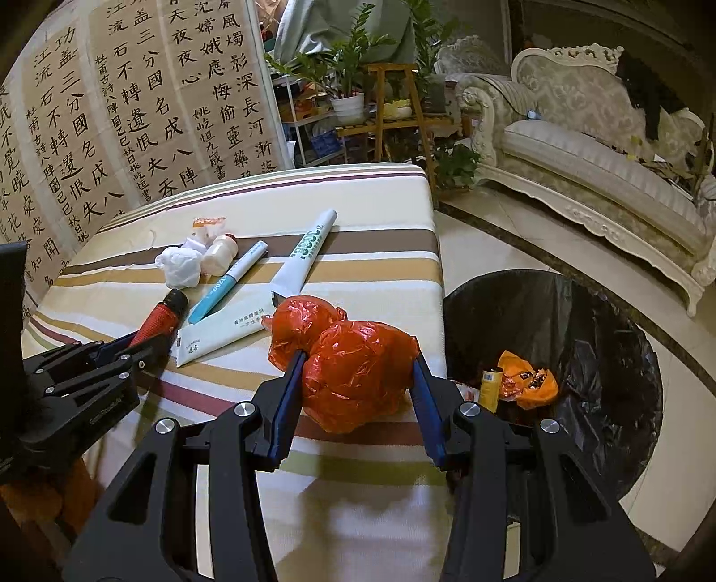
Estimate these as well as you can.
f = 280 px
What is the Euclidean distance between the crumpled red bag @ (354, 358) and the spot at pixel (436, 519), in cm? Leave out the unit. 8
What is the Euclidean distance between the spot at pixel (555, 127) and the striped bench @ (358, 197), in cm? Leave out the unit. 149
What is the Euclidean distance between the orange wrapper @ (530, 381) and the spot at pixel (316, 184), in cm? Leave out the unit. 35
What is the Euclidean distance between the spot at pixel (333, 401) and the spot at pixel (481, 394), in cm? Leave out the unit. 23
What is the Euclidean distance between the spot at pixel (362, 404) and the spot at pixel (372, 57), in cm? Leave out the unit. 154
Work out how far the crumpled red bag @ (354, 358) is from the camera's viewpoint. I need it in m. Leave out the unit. 0.10
